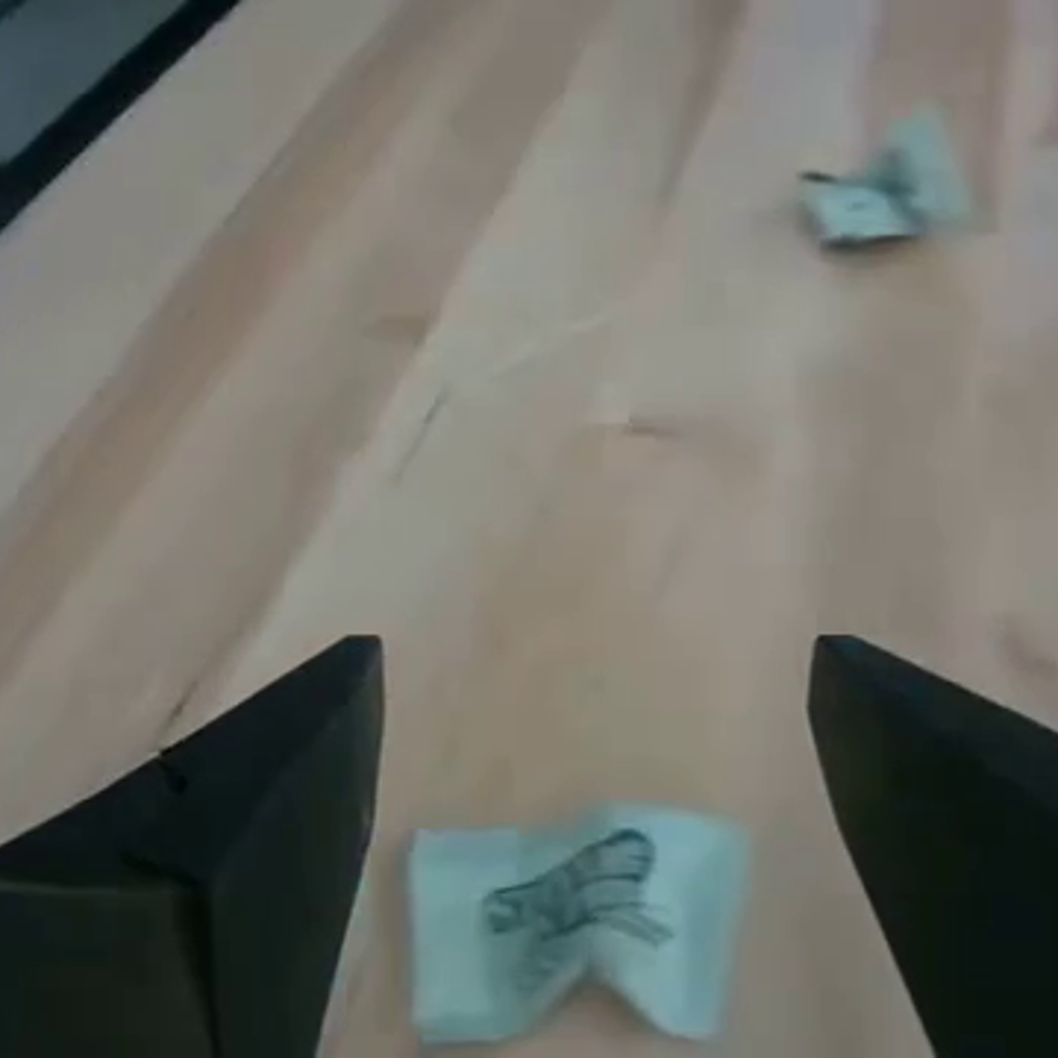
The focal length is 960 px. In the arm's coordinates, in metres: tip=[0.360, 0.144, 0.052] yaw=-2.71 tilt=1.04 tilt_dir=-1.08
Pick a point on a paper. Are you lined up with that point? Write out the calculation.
Paper: at (598, 897)
Spot straight below the gripper: (634, 872)
Error right in the picture ≈ -0.006 m
Error up in the picture ≈ -0.004 m
Picture right, in the arm's axes = (cos(yaw), sin(yaw)) = (cos(-2.71), sin(-2.71)) = (-0.908, -0.418)
Picture up, in the arm's axes = (-sin(yaw), cos(yaw)) = (0.418, -0.908)
Move = error right × picture right + error up × picture up = -0.006 × (-0.908, -0.418) + (-0.004) × (0.418, -0.908) = (0.004, 0.006) m
Target = tip + move = (0.360, 0.144) + (0.004, 0.006) = (0.364, 0.150) m
Distance to move = √(0.004² + 0.006²) = 0.007 m
Lined up (within 0.02 m)? 0.007 < 0.02, so yes
